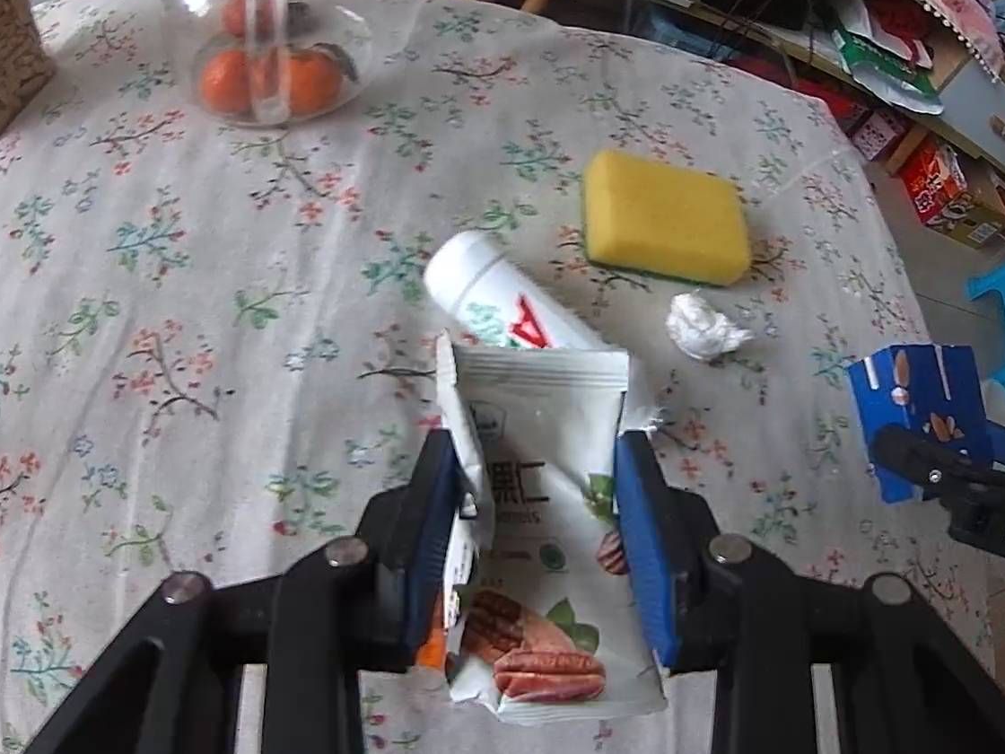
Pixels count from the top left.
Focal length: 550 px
Is the strip of image to the left of the crumpled tissue wider than the strip to its right? yes
Suppose a gap were cut just big enough for the crumpled tissue to drop through. Could the yellow sponge be dropped through it? no
In a depth map where nearer surfaces are rendered brighter, which of the white nut-snack packet at x=537, y=400 or the crumpled tissue would appear darker? the crumpled tissue
To focus on the white nut-snack packet at x=537, y=400 instead of the crumpled tissue, should a photographer set the lens farther or nearer? nearer
If the yellow sponge slides right in the image, does the sideways gap between it and the white bottle at x=502, y=302 get smaller? no
With a barrier placed midway between the white bottle at x=502, y=302 and the yellow sponge, which side of it in the image, left or right, would the arm reach to grab the white bottle at x=502, y=302? left
